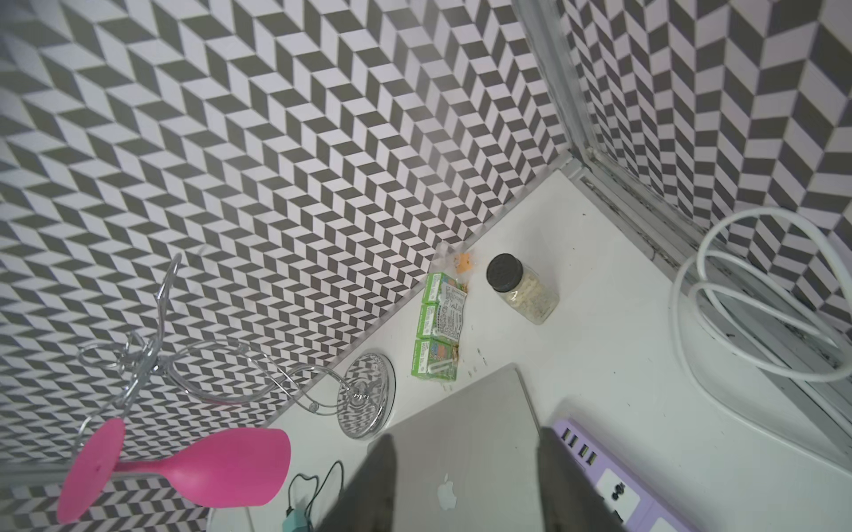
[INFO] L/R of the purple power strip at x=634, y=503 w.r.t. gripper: Right
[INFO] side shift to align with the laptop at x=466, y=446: Right by 0.024 m
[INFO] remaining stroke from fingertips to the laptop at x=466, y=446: 0.200 m
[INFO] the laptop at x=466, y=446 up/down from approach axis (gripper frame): Down by 0.282 m
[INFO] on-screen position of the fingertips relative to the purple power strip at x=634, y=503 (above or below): Above
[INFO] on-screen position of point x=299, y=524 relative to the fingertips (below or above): Below
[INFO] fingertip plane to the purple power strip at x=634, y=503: 0.095 m
